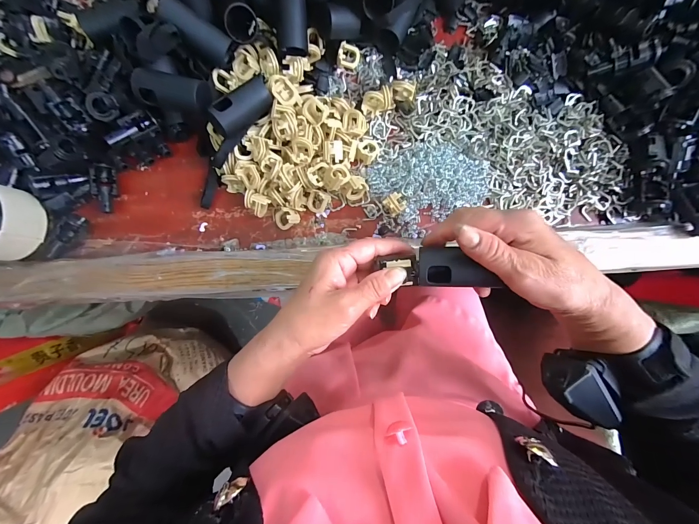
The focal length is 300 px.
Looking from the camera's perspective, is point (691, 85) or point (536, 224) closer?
point (536, 224)

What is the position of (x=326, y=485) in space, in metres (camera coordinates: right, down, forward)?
(-0.012, 0.117, 0.155)

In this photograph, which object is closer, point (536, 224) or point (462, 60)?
point (536, 224)

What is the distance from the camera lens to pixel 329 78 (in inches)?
13.33

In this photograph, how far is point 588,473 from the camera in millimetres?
166

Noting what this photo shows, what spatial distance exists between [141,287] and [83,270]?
74mm

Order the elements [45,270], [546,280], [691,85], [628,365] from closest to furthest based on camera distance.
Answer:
[546,280] < [628,365] < [691,85] < [45,270]

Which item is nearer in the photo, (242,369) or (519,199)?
(242,369)

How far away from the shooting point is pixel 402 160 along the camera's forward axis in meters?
0.327

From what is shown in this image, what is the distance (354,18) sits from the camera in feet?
1.012

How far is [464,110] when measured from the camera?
12.95 inches

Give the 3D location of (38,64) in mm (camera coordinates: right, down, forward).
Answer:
(-341, -217, 324)

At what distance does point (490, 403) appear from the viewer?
23.6cm

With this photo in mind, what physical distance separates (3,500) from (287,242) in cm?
72.6

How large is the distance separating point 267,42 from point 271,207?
0.547ft

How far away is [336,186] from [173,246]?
0.203m

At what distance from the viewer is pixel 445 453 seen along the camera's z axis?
158 mm

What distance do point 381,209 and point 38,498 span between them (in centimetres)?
77.3

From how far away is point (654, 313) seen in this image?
0.409 meters

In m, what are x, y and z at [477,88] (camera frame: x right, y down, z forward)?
(0.141, -0.191, 0.326)

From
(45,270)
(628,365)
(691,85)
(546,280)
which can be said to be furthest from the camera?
(45,270)

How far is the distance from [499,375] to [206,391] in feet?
1.117

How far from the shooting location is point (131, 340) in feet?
2.546
